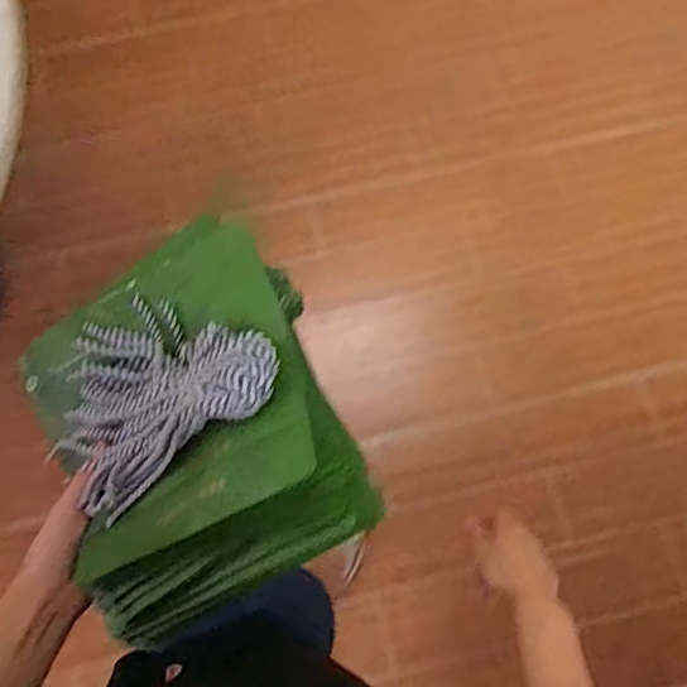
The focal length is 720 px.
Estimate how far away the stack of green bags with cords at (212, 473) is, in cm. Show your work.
Edge pixels: (110, 285), (277, 579)
Physical size ≈ 23.3 cm
Apparent size = √((277 − 110)² + (579 − 285)²) = 338 px
Distance from the camera = focal length × physical size / apparent size = 720 × 23.3 / 338 = 49.6 cm
